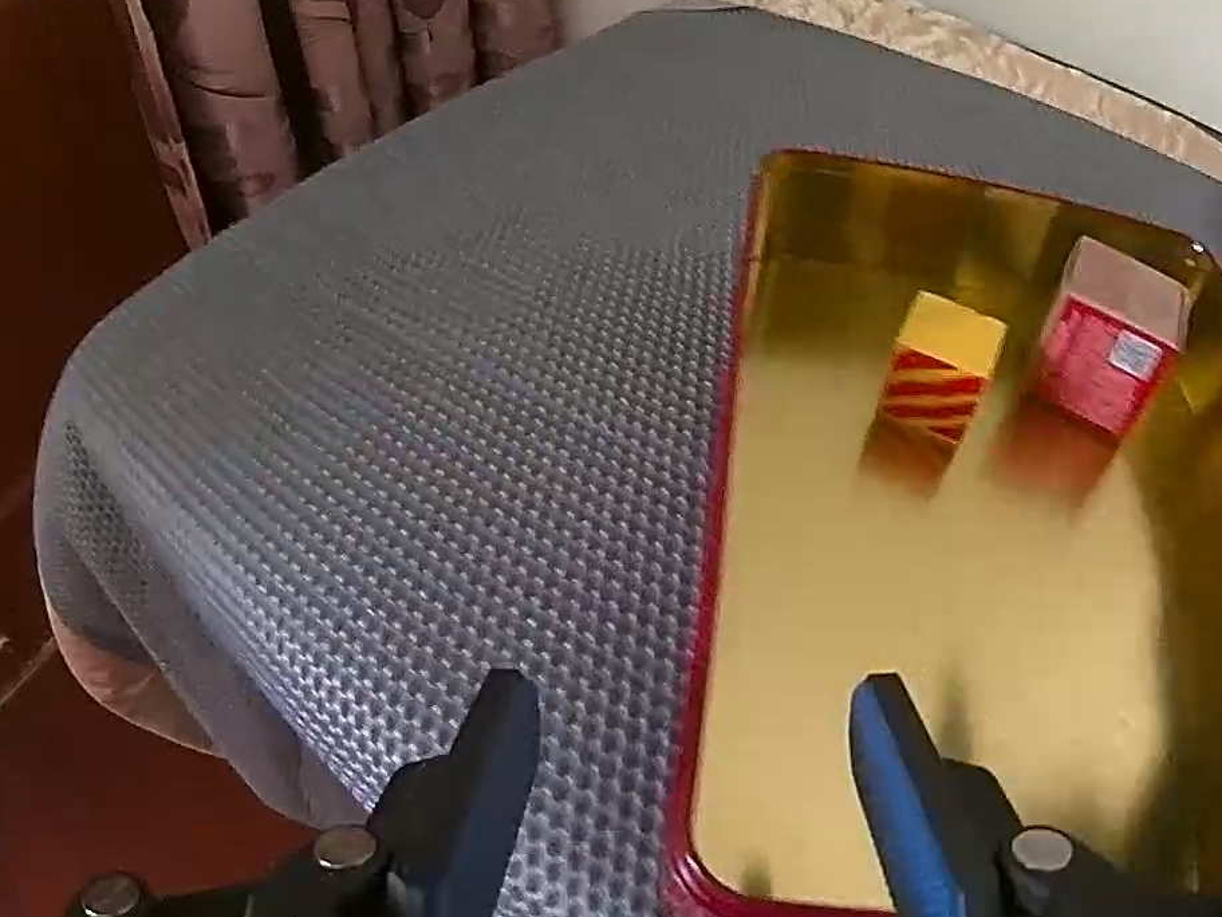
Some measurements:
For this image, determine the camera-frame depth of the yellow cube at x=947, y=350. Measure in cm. It's roughly 23.5 cm from the lens.
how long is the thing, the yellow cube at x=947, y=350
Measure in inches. Around 1.7 in, longest side.
